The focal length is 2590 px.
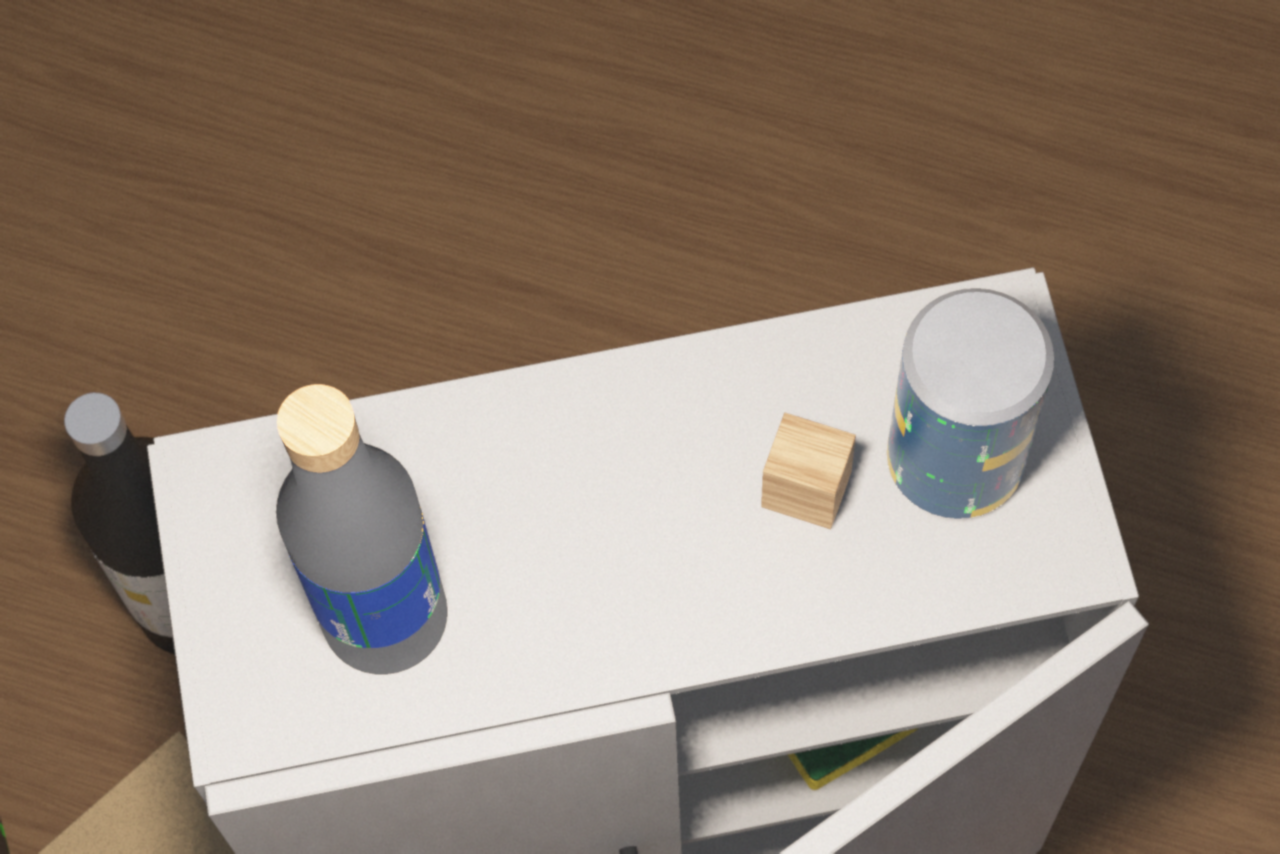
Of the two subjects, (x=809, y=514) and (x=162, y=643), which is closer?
(x=809, y=514)

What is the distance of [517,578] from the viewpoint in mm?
1226

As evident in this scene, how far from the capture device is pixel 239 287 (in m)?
1.779

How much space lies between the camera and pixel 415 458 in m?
1.251

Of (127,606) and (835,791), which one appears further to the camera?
(127,606)

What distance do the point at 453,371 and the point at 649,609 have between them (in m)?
0.561

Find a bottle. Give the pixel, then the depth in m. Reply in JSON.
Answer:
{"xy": [357, 538], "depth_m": 1.067}

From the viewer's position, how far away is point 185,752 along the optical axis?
162.2 cm

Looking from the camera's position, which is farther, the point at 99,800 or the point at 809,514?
the point at 99,800

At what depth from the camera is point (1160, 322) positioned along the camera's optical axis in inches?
68.94

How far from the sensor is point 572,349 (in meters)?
1.754

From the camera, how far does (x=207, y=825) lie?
160.3cm

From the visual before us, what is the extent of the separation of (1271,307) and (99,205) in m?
0.809

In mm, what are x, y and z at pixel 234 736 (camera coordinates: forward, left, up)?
(1199, 187, -143)

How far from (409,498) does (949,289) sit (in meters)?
0.330

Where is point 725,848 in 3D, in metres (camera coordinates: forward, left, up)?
(1.610, -0.053, -0.262)

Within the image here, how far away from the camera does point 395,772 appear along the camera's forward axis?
1.190 m

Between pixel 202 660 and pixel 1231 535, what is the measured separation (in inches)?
29.89
